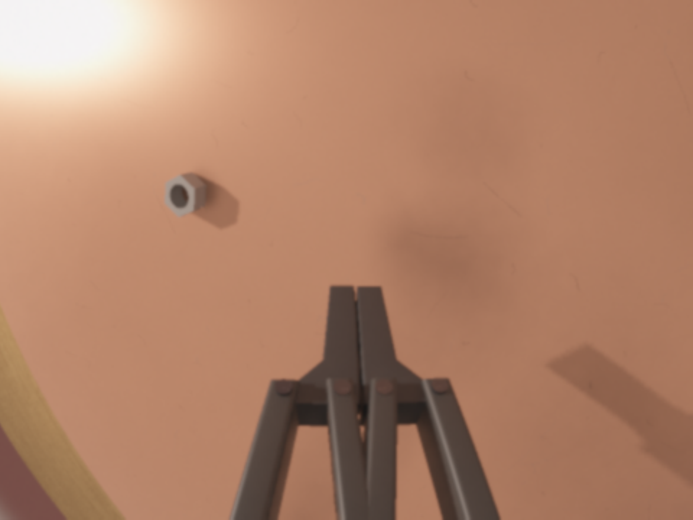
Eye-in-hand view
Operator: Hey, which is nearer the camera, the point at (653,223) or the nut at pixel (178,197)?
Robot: The point at (653,223).
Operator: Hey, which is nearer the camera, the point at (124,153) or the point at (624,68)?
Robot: The point at (624,68).
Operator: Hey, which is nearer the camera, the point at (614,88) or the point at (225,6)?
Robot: The point at (614,88).
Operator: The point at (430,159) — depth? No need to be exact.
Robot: 15 centimeters.
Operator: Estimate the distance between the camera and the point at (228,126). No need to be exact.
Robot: 17 centimeters.
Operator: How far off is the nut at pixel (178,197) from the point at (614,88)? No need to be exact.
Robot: 21 centimeters.
